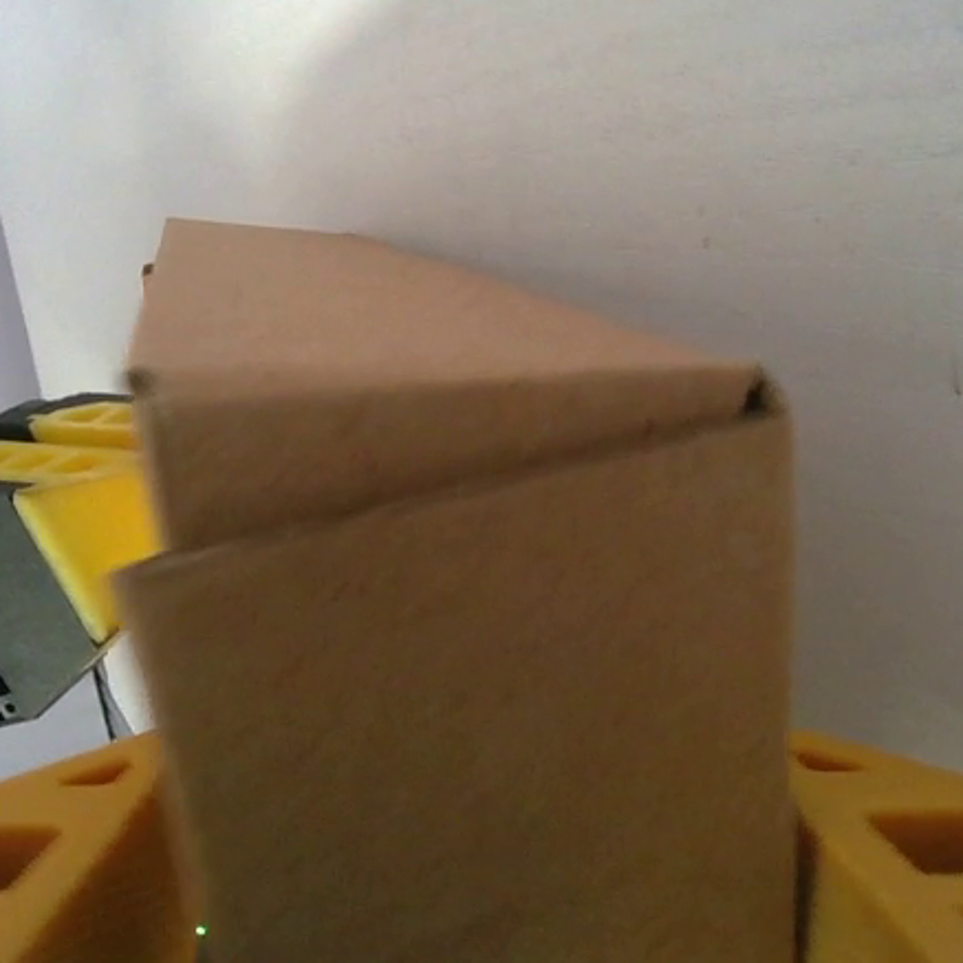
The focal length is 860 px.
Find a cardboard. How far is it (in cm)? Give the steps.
Pixel: (457, 620)
Edges: (122, 597), (790, 597)
Apparent size = 790 − 122 = 668 px
True size ≈ 4.6 cm
Depth = focal length × true size / apparent size = 860 × 4.6 / 668 = 5.9 cm
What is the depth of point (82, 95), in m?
0.330
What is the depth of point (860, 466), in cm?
9.3
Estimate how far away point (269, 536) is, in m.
0.053
